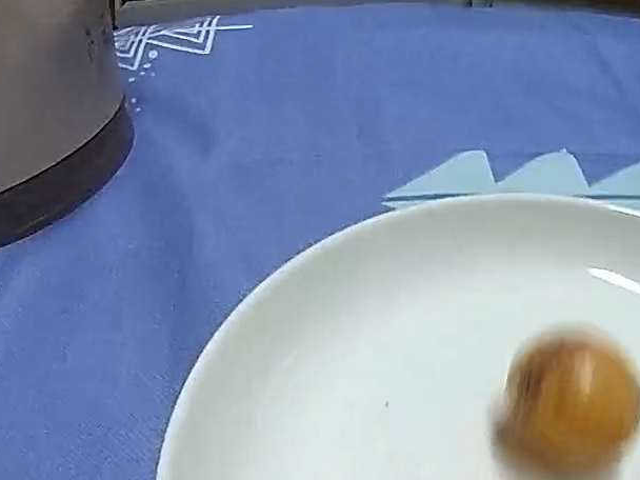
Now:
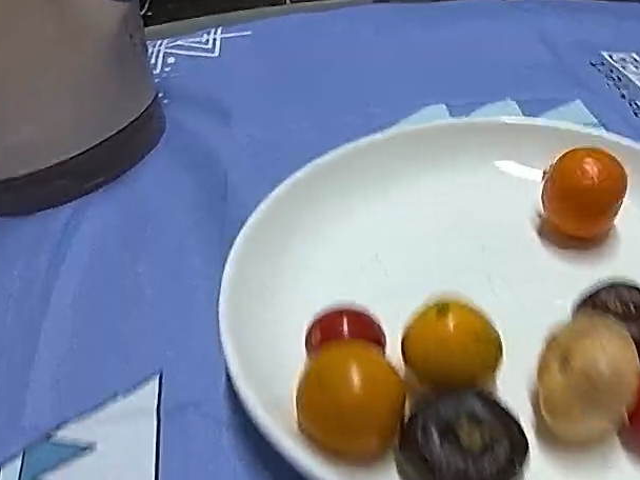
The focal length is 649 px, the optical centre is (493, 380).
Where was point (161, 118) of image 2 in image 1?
[128, 133]
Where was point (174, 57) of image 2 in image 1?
[157, 51]
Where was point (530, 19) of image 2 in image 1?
[587, 40]
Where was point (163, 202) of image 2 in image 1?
[111, 265]
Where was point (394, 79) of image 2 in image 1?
[422, 107]
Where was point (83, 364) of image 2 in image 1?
out of view
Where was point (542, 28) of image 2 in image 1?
[602, 54]
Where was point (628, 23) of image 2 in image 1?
out of view
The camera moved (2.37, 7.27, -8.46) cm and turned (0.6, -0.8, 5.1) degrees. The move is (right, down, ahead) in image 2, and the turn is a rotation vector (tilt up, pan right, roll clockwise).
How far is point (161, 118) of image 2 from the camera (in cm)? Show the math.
Match in image 1: (128, 133)
Lens distortion: too large to triangulate
Depth by eye: about 40.2 cm
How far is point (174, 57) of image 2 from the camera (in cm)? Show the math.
Match in image 1: (157, 51)
Lens distortion: too large to triangulate
Depth by eye: about 47.1 cm
